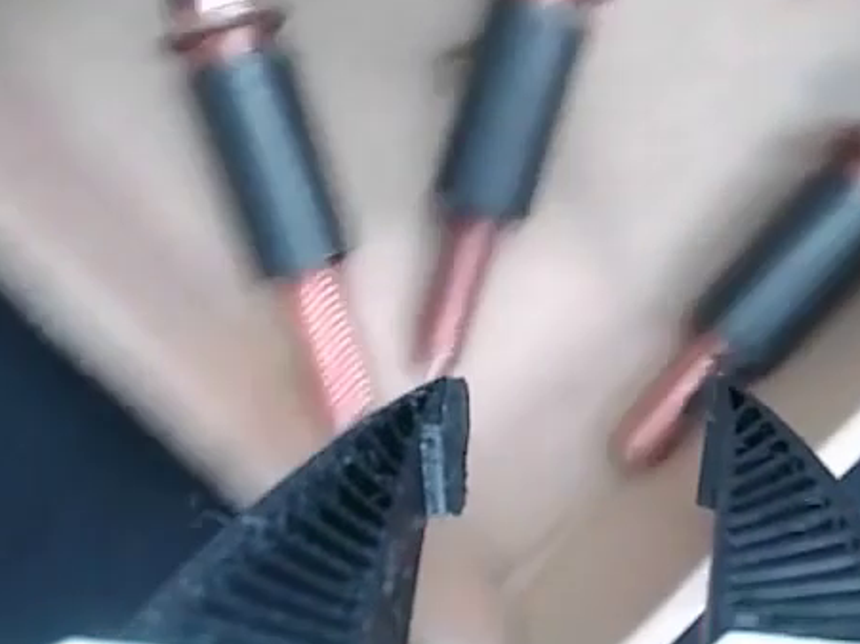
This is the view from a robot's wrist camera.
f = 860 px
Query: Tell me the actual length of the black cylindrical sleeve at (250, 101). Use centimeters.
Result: 4.0 centimeters.
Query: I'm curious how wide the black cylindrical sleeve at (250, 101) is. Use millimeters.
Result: 16 millimeters.
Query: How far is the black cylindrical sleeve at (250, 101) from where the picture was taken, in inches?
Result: 6.1 inches.
